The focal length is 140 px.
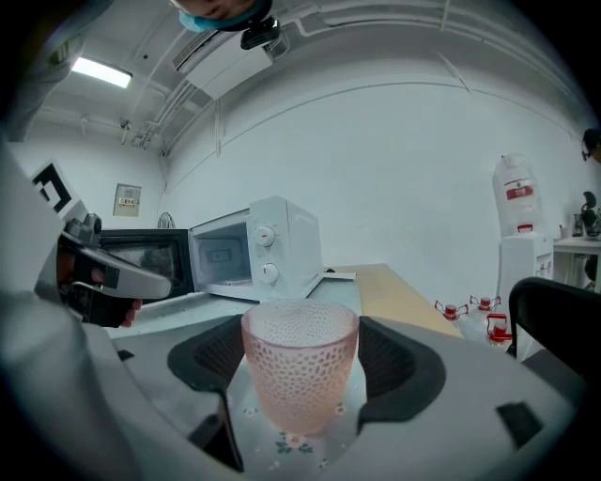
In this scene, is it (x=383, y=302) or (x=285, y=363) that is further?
(x=383, y=302)

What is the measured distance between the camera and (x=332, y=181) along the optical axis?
0.884 m

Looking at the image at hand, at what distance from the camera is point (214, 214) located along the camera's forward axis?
52.60 inches

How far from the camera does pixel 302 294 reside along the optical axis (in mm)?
323

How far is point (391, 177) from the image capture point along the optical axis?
0.741 meters

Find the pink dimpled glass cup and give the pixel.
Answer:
(300, 371)

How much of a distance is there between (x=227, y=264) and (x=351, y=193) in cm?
81.1

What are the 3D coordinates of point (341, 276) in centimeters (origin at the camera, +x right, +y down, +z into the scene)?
(15.0, 11.6, 50.2)

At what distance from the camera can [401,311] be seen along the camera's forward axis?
229 mm

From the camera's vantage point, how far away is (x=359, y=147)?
805 mm

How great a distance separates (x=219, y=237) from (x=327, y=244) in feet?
2.060

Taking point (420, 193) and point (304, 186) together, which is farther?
point (304, 186)

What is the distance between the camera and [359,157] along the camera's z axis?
81.0cm

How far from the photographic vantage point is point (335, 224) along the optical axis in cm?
88.7

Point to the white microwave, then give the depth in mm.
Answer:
(273, 247), 279 mm

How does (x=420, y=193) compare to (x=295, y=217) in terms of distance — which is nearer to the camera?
(x=295, y=217)

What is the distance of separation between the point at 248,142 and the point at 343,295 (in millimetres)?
1519

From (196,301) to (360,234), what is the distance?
869 millimetres

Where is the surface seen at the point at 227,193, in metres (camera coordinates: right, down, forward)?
(-0.708, -0.497, 1.258)
